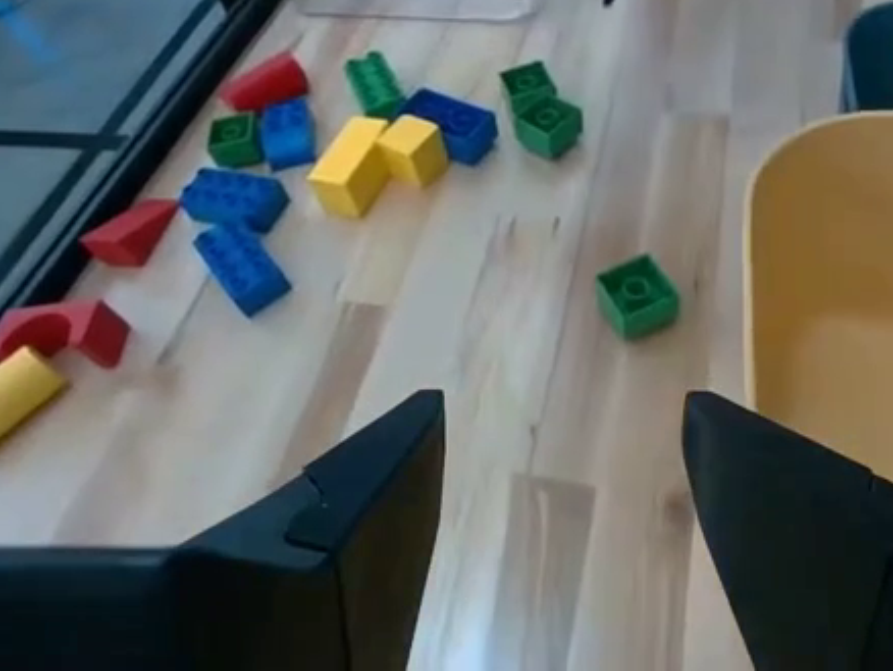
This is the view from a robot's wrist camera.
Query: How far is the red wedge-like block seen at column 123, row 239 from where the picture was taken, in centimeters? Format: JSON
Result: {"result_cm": 41.4}
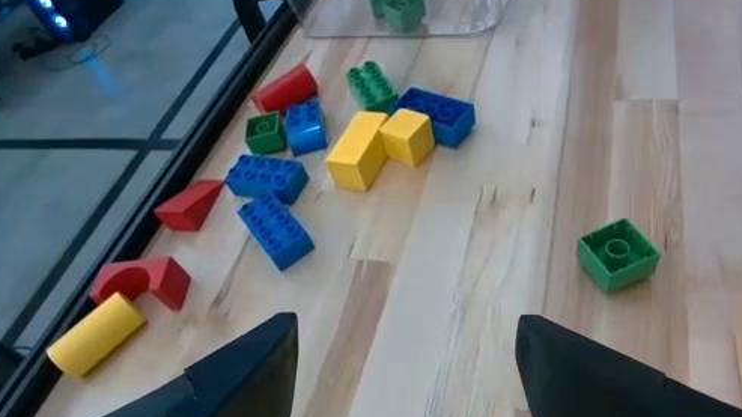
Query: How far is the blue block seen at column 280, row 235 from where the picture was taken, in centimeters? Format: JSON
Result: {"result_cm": 35.8}
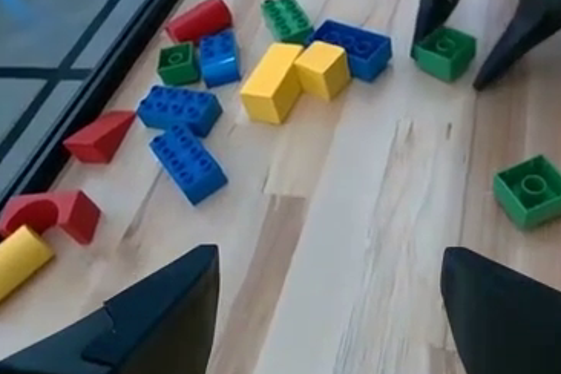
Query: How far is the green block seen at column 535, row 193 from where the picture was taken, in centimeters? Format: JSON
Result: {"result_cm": 27.8}
